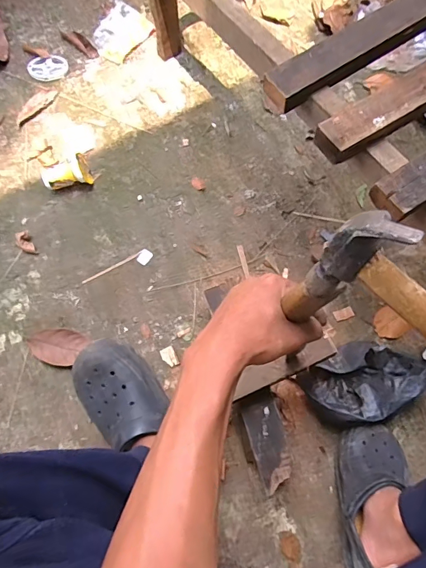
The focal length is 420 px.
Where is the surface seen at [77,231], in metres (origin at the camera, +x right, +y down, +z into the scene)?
(-0.297, -0.116, 0.924)

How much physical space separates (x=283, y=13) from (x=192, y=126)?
0.425 meters

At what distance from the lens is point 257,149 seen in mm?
980

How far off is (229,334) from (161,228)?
0.603 metres

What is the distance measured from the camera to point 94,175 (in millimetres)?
965

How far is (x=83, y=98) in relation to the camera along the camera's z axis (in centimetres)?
103.9

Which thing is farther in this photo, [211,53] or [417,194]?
[211,53]

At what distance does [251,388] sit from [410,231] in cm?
47.6

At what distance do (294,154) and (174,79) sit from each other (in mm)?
373

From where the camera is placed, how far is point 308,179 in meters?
0.954

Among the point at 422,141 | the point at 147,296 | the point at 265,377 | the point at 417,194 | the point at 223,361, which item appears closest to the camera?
the point at 223,361

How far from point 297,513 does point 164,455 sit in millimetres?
553

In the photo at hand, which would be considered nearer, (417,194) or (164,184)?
(417,194)

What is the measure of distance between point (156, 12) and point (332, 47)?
0.530 m

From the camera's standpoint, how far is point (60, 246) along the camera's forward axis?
915mm

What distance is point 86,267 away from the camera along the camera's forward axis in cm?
90.2

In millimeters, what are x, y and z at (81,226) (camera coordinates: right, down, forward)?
(-291, -128, 927)

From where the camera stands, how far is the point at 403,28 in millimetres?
704

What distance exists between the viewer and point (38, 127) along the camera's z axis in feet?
3.318

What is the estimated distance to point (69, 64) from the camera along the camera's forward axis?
1079 mm

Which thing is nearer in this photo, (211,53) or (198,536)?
(198,536)

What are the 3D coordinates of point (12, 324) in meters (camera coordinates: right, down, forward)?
(-0.412, 0.083, 0.863)

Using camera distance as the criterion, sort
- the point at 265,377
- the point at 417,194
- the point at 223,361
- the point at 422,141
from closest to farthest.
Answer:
1. the point at 223,361
2. the point at 417,194
3. the point at 265,377
4. the point at 422,141
